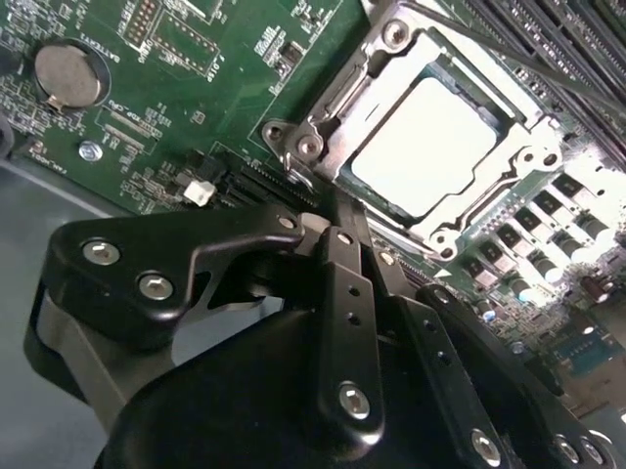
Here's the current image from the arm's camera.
Input: Not the pixel distance, the real one: how far is the cpu at (430, 147) from the round coin battery at (67, 73)?
Options: 5.0 in | 3.5 in
Output: 5.0 in
Input: Can you estimate how wide the round coin battery actually is?
Options: 1.5 in | 0.9 in
Output: 0.9 in
